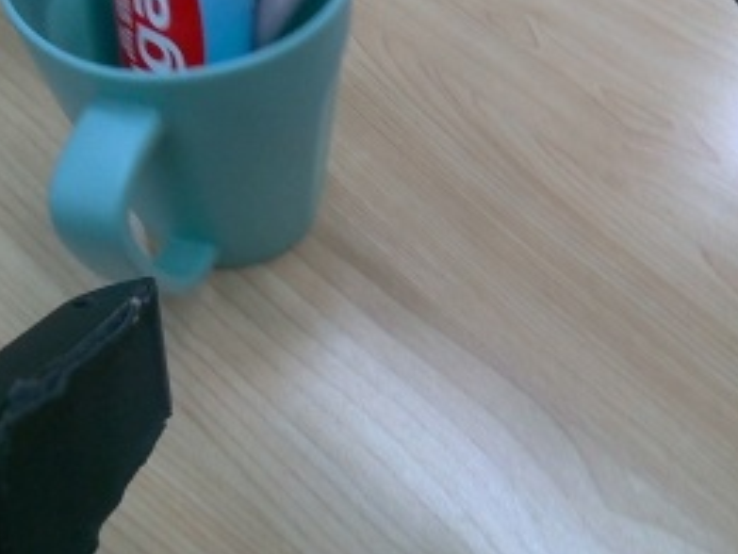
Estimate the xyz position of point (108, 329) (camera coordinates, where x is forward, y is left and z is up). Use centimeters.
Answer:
(7.7, 3.2, -0.6)

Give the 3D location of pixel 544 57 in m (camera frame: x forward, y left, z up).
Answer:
(0.288, -0.085, 0.106)

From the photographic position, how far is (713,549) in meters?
0.189

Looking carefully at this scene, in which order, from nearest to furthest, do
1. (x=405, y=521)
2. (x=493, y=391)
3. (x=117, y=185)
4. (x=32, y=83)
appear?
(x=117, y=185) → (x=405, y=521) → (x=493, y=391) → (x=32, y=83)

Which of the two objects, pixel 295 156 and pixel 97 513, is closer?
pixel 97 513

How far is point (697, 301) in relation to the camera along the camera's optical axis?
230 mm

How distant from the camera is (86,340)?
0.073 metres

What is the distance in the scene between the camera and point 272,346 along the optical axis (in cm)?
21.5

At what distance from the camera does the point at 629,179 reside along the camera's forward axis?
256 mm

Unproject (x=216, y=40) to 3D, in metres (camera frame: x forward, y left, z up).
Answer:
(0.172, 0.042, 0.066)

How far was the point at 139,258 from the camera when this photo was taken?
0.144 meters

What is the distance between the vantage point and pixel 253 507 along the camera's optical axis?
19.0 centimetres

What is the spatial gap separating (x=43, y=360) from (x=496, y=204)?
20.2 centimetres

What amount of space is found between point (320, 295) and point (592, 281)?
10.4cm

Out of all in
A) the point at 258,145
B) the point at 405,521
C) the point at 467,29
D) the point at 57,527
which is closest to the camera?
the point at 57,527

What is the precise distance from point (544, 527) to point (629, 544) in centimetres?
2.7

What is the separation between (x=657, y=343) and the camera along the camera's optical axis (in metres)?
0.221

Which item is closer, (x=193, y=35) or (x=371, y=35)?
(x=193, y=35)

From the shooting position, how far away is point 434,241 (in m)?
0.237

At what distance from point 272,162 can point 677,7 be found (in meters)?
0.258

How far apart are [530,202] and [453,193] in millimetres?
32

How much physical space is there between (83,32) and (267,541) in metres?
0.161

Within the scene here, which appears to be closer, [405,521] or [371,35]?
[405,521]
